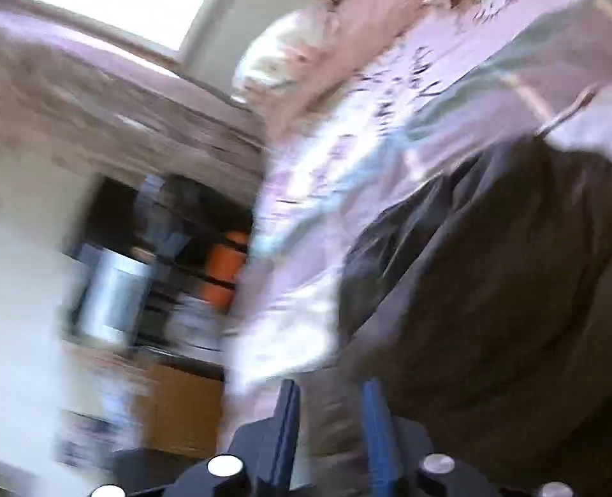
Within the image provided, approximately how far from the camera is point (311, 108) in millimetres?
1146

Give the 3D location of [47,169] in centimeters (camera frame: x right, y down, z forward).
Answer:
(-145.7, -48.6, 184.3)

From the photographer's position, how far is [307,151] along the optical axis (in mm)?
1135

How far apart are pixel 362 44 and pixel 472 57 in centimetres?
41.5

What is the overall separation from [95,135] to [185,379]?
1232 millimetres

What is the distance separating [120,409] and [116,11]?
1.657 metres

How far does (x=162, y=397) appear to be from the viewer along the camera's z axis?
1371mm

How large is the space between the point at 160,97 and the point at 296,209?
0.981 metres

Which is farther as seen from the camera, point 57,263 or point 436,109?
point 57,263

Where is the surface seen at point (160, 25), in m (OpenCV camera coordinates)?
(-0.620, -0.962, 1.394)

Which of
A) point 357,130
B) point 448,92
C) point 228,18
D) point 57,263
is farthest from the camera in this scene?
point 57,263

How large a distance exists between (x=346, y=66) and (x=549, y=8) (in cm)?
60.8

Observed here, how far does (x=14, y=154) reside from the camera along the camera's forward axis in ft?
5.801

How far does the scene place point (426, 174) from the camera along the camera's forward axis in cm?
64.1

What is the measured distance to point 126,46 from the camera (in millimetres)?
1421

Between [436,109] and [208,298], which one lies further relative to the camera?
[208,298]

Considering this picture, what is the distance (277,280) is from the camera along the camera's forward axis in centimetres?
97.3

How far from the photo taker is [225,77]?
1552mm

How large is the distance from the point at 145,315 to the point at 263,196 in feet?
2.599

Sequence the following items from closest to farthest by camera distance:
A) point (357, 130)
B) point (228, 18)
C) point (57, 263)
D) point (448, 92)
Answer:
1. point (448, 92)
2. point (357, 130)
3. point (228, 18)
4. point (57, 263)

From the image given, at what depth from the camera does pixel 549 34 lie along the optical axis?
0.493 meters

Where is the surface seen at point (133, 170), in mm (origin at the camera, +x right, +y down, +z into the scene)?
(-873, -412, 1837)

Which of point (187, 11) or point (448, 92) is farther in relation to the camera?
point (187, 11)
